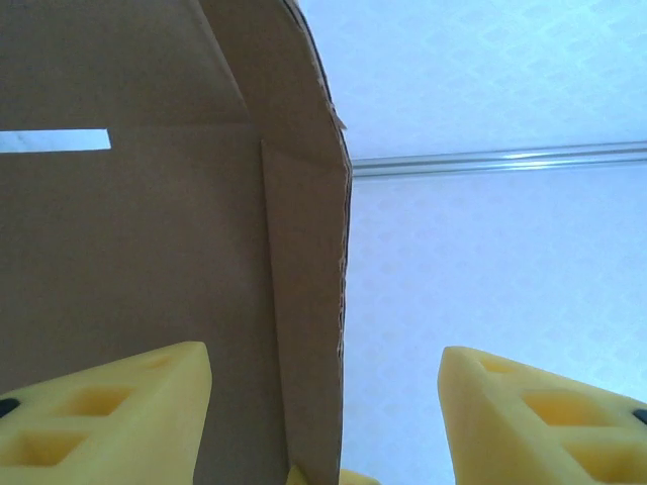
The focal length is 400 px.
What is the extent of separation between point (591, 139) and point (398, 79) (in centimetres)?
42.8

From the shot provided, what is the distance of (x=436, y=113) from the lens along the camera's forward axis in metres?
0.662

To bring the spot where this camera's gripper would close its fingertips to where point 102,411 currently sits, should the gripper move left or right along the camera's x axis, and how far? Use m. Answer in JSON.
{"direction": "left", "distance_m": 0.042}

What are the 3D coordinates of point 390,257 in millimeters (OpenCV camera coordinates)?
(137, 33, 795)

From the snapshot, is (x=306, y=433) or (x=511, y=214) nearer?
(x=306, y=433)

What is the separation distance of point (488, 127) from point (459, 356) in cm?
71.2

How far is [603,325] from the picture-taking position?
69.6cm

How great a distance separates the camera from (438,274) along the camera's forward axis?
77.0cm

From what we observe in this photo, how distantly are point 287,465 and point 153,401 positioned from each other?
0.490 feet

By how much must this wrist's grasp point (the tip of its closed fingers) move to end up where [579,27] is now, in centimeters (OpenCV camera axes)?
(31.0, -28.7, 37.7)

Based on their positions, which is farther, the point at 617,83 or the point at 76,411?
the point at 617,83

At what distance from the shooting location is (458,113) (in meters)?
0.658

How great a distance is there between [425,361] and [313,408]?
0.630 m

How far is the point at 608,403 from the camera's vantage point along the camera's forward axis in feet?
0.214

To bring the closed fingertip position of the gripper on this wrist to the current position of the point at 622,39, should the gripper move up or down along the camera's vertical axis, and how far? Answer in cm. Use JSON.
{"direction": "up", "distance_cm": 28.1}

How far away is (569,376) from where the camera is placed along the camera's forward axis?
26.90 inches

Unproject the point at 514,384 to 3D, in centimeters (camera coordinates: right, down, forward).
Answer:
(3.5, 2.6, 7.1)

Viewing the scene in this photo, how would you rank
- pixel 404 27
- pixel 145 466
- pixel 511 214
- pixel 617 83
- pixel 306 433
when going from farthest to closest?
1. pixel 511 214
2. pixel 617 83
3. pixel 404 27
4. pixel 306 433
5. pixel 145 466

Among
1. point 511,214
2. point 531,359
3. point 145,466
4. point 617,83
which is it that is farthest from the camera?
point 511,214

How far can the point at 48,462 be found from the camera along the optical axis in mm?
61

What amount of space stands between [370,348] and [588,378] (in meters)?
0.379

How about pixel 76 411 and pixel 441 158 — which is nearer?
pixel 76 411

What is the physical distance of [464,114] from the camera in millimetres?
661

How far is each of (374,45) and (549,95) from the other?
299mm

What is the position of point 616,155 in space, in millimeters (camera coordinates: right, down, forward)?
(568, -166, 756)

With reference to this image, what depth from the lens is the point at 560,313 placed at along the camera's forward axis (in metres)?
0.713

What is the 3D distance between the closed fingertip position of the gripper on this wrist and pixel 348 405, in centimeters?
69.7
